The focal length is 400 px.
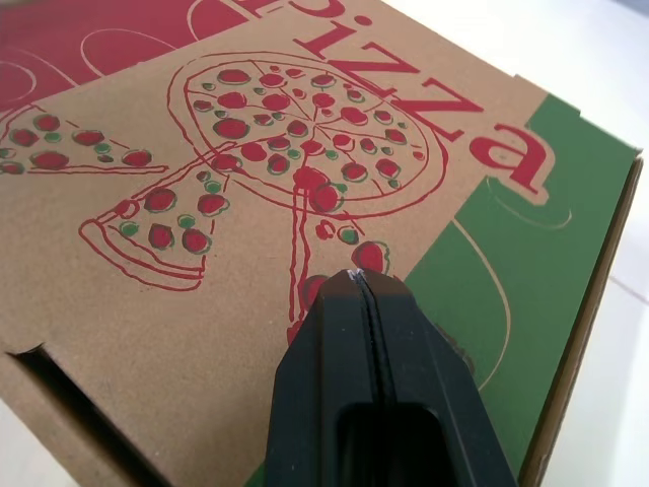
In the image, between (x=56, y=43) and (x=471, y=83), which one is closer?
(x=56, y=43)

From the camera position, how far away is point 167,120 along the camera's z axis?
12.6 centimetres

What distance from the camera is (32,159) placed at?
0.106 meters

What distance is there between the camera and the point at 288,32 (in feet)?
0.548

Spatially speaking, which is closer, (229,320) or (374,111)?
(229,320)

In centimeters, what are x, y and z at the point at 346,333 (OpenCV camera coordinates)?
(0.4, 1.5, 7.1)

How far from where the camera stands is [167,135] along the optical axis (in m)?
0.122

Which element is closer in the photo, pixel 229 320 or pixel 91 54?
pixel 229 320

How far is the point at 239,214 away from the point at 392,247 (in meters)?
0.045

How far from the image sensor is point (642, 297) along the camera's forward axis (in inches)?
7.90

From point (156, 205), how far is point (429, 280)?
78 mm

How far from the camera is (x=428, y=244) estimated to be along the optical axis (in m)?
0.119

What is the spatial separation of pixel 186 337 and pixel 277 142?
0.233 feet

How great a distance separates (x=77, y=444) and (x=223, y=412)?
2.6cm

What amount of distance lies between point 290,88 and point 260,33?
3.6 centimetres

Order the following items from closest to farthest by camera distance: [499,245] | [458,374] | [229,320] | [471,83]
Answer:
[458,374] → [229,320] → [499,245] → [471,83]

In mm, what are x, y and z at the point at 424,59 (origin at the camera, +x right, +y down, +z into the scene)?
(45, -85, 176)

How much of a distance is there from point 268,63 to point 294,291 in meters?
0.099

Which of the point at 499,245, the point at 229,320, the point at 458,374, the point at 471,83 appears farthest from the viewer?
the point at 471,83

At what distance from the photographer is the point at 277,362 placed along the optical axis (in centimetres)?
8.9

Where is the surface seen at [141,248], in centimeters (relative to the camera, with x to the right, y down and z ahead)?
(-4.5, 0.0, 9.7)

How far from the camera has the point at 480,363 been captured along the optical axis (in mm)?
100

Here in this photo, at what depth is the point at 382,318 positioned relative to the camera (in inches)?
2.89
